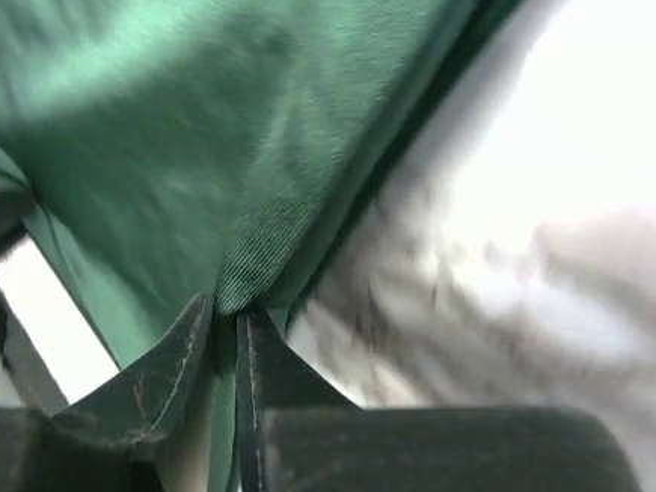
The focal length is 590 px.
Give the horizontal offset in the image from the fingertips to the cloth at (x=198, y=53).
0.7 centimeters left
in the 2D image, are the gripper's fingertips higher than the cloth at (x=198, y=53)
no
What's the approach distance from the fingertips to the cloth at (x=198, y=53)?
5.1 centimeters
